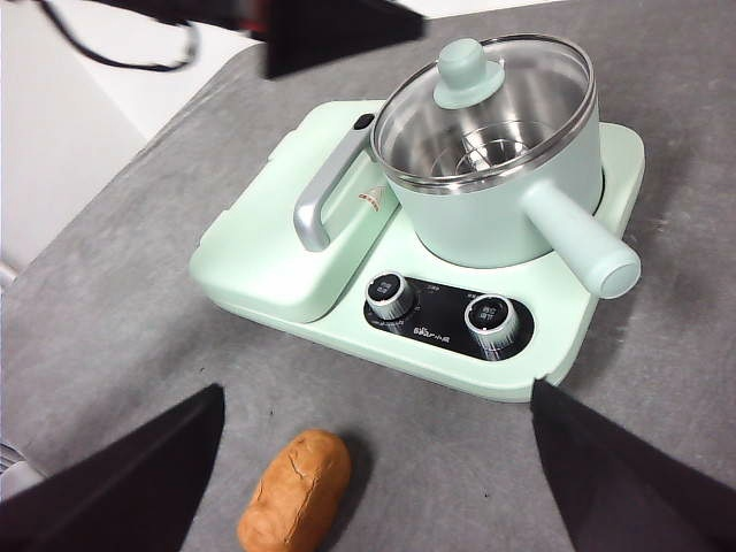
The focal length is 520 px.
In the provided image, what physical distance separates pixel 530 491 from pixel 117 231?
67.5cm

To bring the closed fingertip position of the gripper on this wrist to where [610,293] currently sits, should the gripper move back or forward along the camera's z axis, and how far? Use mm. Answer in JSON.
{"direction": "forward", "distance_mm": 160}

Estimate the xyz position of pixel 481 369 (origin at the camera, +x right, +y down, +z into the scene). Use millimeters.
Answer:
(68, 62, 338)

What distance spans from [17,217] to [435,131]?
128.5 centimetres

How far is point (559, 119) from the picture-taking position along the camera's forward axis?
0.36 metres

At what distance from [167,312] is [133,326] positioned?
0.151ft

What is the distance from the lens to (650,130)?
0.48 metres

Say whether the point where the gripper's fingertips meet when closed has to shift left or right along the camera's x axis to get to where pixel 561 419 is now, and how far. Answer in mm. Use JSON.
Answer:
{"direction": "right", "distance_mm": 35}

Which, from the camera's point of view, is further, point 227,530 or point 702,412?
point 227,530

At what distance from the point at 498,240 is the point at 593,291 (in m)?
0.09

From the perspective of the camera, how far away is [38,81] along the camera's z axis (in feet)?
4.16

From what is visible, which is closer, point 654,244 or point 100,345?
point 654,244

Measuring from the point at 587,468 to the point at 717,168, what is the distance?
0.43 m

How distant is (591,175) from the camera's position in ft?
1.17

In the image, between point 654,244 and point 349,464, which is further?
point 654,244

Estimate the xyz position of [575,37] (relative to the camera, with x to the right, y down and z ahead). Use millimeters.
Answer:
(236, -282, 620)

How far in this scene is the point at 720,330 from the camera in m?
0.35

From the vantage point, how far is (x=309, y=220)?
16.08 inches

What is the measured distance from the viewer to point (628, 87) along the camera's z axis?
20.79 inches

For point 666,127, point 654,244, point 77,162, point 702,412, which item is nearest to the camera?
point 702,412

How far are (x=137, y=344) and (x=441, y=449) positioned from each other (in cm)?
38.1

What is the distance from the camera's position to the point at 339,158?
0.43 m

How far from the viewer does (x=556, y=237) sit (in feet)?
1.01

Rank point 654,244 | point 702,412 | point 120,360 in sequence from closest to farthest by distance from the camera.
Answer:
point 702,412, point 654,244, point 120,360

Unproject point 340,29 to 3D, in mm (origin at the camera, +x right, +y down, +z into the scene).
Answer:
(-20, -134, 285)

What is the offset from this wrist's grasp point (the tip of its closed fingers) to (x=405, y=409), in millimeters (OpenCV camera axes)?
(21, 76, 281)

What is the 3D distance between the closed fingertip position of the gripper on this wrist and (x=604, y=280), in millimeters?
195
